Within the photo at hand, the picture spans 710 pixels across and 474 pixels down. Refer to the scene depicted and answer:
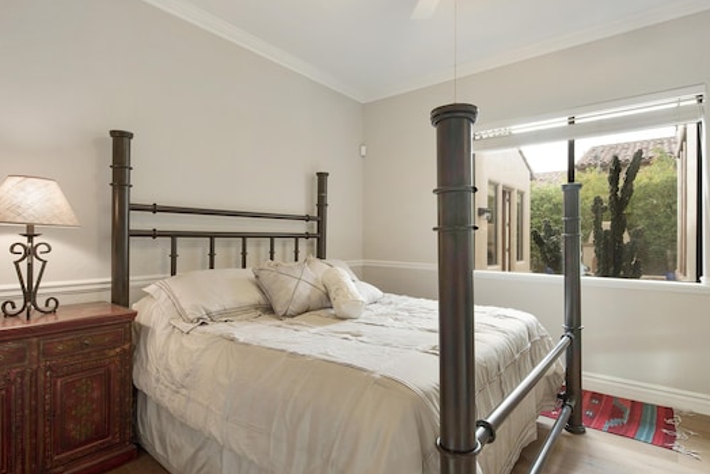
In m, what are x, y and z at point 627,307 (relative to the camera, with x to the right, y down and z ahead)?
(2.04, 0.53, 2.73)

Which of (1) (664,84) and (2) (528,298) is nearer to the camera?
(1) (664,84)

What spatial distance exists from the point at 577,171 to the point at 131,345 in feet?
11.2

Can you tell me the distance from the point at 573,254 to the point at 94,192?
283 cm

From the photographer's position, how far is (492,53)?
3.23 metres

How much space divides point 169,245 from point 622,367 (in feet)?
11.1

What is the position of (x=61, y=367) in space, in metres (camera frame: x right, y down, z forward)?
(-1.34, 0.60, 1.76)

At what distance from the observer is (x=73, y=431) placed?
180cm

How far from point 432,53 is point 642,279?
2481mm

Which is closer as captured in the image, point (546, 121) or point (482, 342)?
point (482, 342)

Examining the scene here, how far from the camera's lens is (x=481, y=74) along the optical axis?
341 cm

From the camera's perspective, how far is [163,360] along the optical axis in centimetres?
191

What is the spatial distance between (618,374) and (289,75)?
3634 mm

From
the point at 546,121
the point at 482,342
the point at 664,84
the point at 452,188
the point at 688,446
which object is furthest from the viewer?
the point at 546,121

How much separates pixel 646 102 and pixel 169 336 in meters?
3.46

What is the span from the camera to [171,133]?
8.65ft

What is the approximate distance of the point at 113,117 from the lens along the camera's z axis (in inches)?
93.2

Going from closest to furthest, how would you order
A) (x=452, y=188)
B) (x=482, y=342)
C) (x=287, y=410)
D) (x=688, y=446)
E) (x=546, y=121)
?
(x=452, y=188) < (x=287, y=410) < (x=482, y=342) < (x=688, y=446) < (x=546, y=121)

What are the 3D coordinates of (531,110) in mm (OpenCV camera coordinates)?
(1491, -1061, 3135)

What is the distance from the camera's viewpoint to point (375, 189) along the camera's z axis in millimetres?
4142

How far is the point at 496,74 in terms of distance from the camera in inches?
131

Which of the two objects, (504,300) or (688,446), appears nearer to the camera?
(688,446)

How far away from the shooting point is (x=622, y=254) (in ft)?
9.48
